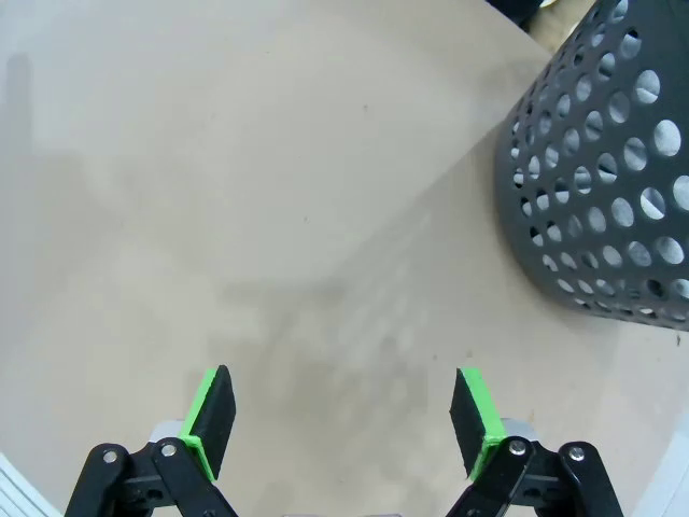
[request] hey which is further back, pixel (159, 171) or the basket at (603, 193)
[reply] pixel (159, 171)
